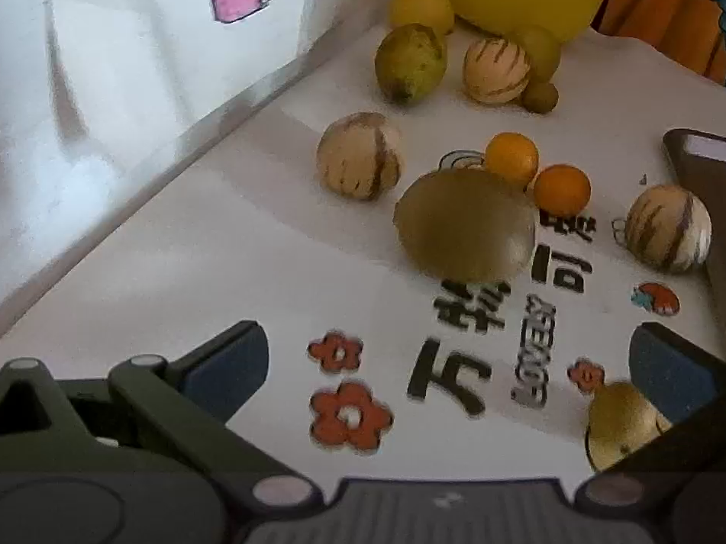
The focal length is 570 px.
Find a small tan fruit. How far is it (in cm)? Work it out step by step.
Pixel: (360, 147)
Edge pixels: (359, 113), (359, 199)
Size in the image = 199 - 113 = 86 px
Physical size ≈ 4.5 cm
Depth = focal length × physical size / size in the image = 570 × 4.5 / 86 = 29.8 cm
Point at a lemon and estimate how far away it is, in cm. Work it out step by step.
Pixel: (420, 3)
Edge pixels: (391, 2), (453, 13)
Size in the image = √((453 - 391)² + (13 - 2)²) = 63 px
Physical size ≈ 5.7 cm
Depth = focal length × physical size / size in the image = 570 × 5.7 / 63 = 51.6 cm
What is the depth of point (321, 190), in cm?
29.7
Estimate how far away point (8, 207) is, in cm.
16.4
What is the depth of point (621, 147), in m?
0.432
